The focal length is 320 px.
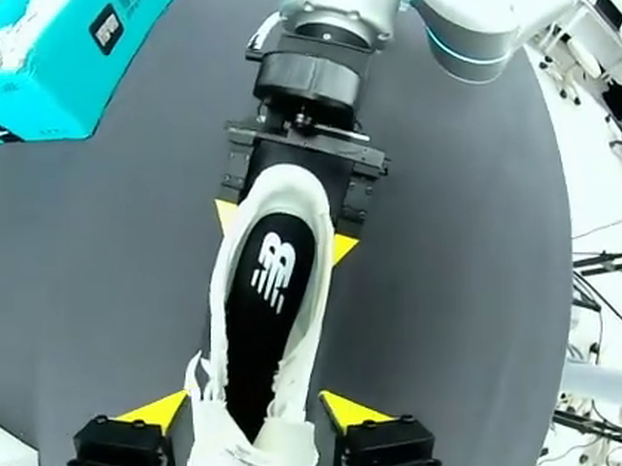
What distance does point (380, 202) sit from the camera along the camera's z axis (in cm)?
32.2

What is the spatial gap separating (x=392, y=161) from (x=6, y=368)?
530 mm

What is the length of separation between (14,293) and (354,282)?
1.304 feet

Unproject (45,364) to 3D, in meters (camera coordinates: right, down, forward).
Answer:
(-0.292, 0.139, 0.231)

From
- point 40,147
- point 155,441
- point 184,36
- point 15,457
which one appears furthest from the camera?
point 184,36

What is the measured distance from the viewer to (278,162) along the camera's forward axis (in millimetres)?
256

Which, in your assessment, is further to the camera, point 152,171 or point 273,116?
point 152,171

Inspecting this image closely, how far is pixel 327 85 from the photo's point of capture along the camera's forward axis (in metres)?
0.170

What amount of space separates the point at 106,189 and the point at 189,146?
105 millimetres

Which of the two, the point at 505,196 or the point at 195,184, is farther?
the point at 505,196

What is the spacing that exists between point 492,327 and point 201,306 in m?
0.317

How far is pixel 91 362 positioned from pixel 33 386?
4.04 inches

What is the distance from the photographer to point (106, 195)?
289mm

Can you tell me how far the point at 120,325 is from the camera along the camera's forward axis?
25.8 centimetres

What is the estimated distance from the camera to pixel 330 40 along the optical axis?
204 mm

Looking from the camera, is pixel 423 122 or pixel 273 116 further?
pixel 423 122

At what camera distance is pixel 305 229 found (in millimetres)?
255

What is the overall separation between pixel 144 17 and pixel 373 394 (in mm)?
560

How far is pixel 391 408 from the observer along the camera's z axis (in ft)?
0.889

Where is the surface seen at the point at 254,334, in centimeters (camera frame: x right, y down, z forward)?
(-4.4, 8.2, 24.0)

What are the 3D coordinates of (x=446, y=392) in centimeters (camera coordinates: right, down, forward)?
(15.2, 16.0, 28.1)

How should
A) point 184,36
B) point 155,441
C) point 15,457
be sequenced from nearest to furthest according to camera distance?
point 155,441 → point 15,457 → point 184,36

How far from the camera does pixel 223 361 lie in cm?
18.1
